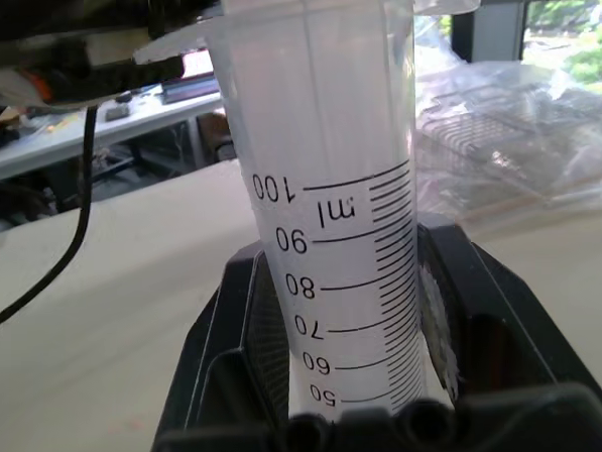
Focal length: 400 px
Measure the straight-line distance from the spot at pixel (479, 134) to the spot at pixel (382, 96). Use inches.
That's roughly 13.0 inches.
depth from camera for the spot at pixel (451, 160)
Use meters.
Around 0.366 meters.
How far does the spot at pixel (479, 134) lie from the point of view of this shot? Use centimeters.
I'd say 35.5 centimeters.
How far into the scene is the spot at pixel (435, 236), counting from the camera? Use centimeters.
The spot at pixel (435, 236) sits about 7.6 centimeters away.
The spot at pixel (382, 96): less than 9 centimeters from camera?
Yes
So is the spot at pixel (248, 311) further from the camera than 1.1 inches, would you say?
Yes
